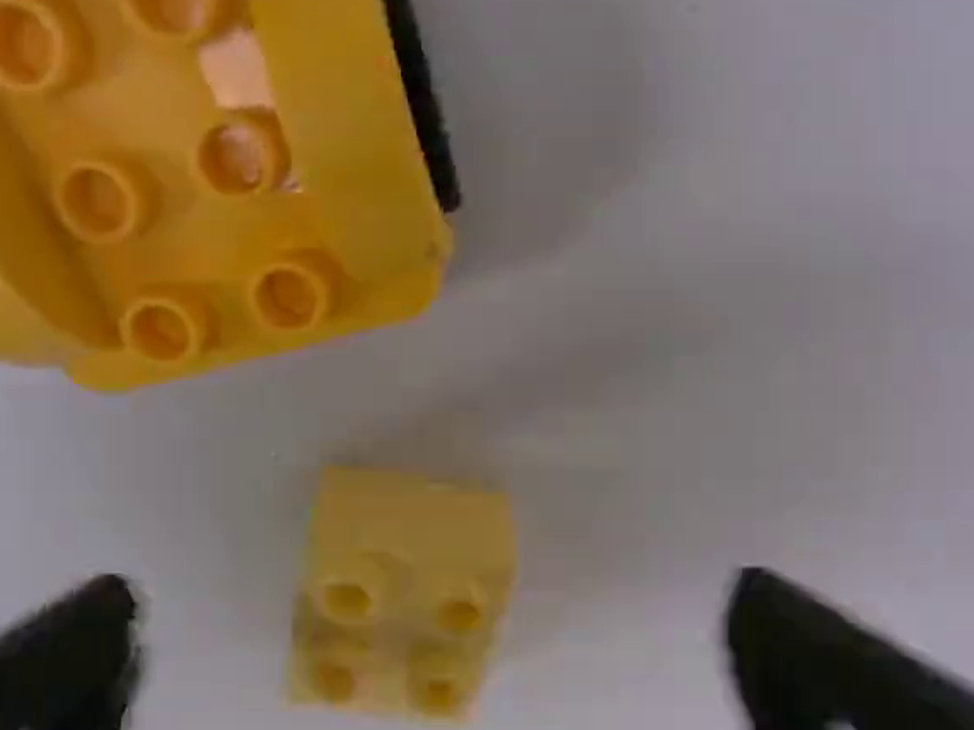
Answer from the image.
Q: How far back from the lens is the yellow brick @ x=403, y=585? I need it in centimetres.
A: 9.8
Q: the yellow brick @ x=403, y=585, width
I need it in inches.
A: 1.2
